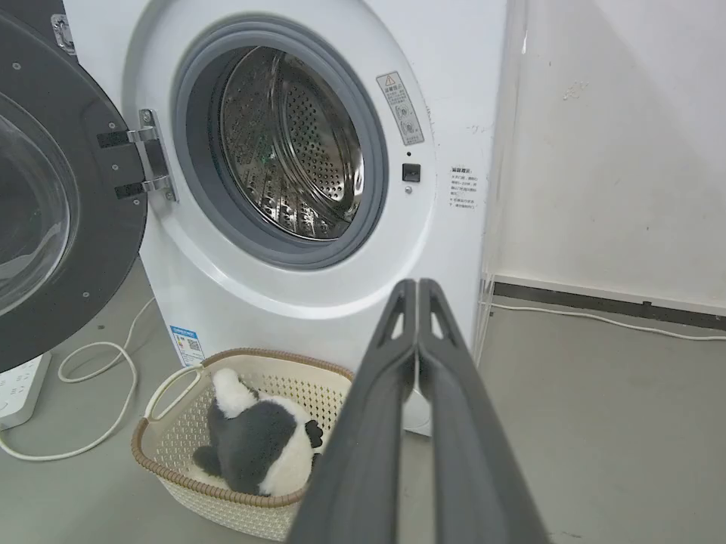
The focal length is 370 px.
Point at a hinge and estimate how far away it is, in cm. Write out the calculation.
Position in the image: (143, 137)
Opposite edges: (146, 192), (150, 110)
Size in pixels = √((150 − 146)² + (192 − 110)²) = 82 px
Actual size ≈ 11.9 cm
Distance from the camera = focal length × actual size / size in pixels = 370 × 11.9 / 82 = 53.7 cm
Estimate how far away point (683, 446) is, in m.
0.65
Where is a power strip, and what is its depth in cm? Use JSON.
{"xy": [5, 409], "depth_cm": 68.3}
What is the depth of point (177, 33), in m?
0.47
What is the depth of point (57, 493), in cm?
56.9
